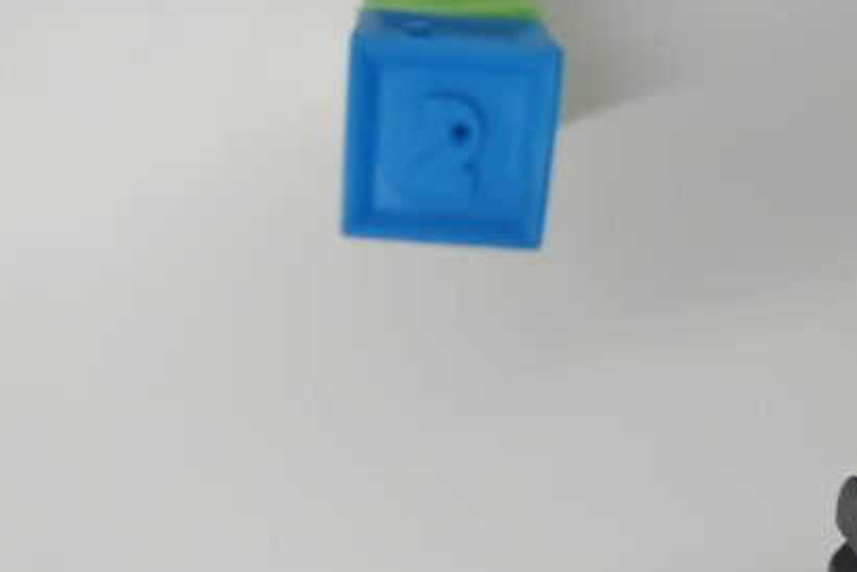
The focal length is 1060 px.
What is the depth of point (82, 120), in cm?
37.8
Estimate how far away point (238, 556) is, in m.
0.43
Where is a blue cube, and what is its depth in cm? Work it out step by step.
Position in the image: (452, 97)
Edges: (349, 122), (552, 135)
Span in pixels = √((552 − 349)² + (135 − 122)²) = 203 px
Physical span ≈ 5.2 cm
Depth = focal length × physical span / span in pixels = 1060 × 5.2 / 203 = 27.2 cm
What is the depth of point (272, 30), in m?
0.37
